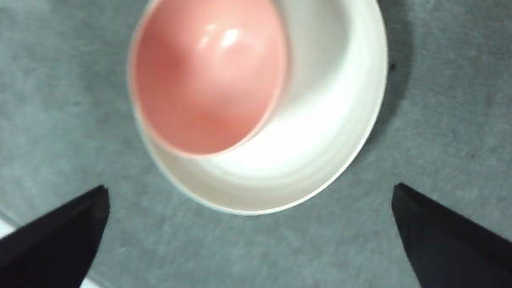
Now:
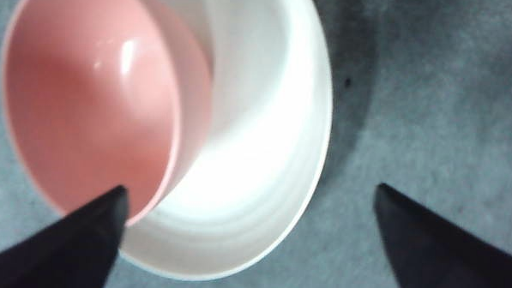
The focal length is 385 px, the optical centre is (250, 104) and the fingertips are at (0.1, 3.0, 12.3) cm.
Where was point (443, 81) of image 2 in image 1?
[462, 65]
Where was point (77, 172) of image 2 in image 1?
[176, 125]
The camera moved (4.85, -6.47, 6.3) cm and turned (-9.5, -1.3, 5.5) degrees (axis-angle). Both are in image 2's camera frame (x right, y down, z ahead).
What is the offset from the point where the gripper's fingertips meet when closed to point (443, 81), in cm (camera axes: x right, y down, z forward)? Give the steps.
Same point in image 1: (462, 65)
Lens distortion: small
Corrected for the turn = (462, 65) rotated by (9.5, 1.3, -5.5) degrees = (473, -24)
Parallax in y = -24 - 81 = -105 px
Pixels from centre = -24 - 104 = -128 px
Depth = (focal length * move down - pixels from centre * move ahead) / parallax = (385 * (-6.47) - (-128) * 6.3) / (-105) = (-2490.95 - (-806.4)) / (-105) = -1684.55 / (-105) = 16.0 cm
Right of the camera = (x - centre x) * depth / focal length = (443 - 250) * 16.0 / 385 = 8.0 cm
Down from the camera = (y - centre y) * depth / focal length = (81 - 104) * 16.0 / 385 = -1.0 cm
Offset = (right, down, depth) - fingertips = (8.0, -1.0, 16.0) - (0.1, 3.0, 12.3) = (7.9, -4.0, 3.7) cm
Between the fingers? no
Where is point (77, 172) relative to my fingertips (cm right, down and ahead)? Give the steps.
Same point in image 1: (176, 125)
Lens distortion: small
Corrected for the turn = (176, 125) rotated by (9.5, 1.3, -5.5) degrees = (184, 68)
Parallax in x = 184 - 77 = 107 px
Pixels from centre = 184 - 250 = -66 px
Depth = (focal length * move right - pixels from centre * move ahead) / parallax = (385 * 4.85 - (-66) * 6.3) / 107 = (1867.25 - (-415.8)) / 107 = 2283.05 / 107 = 21.3 cm
Right of the camera = (x - centre x) * depth / focal length = (77 - 250) * 21.3 / 385 = -9.6 cm
Down from the camera = (y - centre y) * depth / focal length = (172 - 104) * 21.3 / 385 = 3.8 cm
Offset = (right, down, depth) - fingertips = (-9.6, 3.8, 21.3) - (0.1, 3.0, 12.3) = (-9.7, 0.8, 9.0) cm
Between the fingers? no
